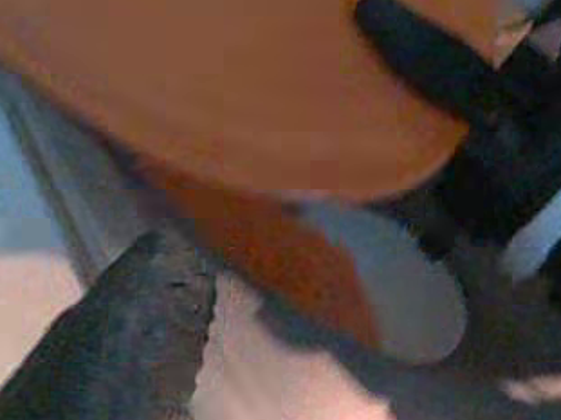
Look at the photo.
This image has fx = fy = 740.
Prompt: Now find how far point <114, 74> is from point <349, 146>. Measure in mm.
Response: 74 millimetres

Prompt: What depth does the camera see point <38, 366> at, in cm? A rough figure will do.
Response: 7 centimetres

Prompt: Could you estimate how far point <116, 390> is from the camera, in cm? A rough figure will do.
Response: 7 centimetres

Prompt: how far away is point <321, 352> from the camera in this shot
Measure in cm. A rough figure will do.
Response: 21 centimetres

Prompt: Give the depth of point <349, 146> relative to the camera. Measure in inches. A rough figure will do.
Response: 9 inches

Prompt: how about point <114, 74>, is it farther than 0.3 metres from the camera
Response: nope

